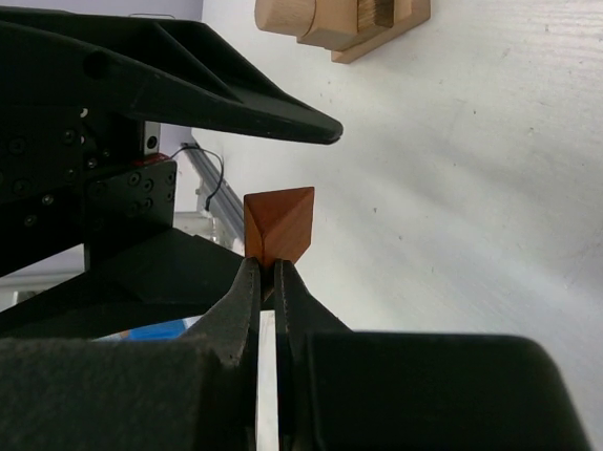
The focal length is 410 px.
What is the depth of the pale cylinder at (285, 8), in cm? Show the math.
Actual size ≈ 3.7 cm
Edge pixels: (255, 2), (314, 14)
Apparent size = sqrt((314 - 255)^2 + (14 - 2)^2) = 60 px
Depth = focal length * actual size / apparent size = 410 * 3.7 / 60 = 25.3 cm
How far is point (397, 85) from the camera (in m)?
0.269
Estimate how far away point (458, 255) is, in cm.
22.2
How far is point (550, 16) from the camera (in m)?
0.177
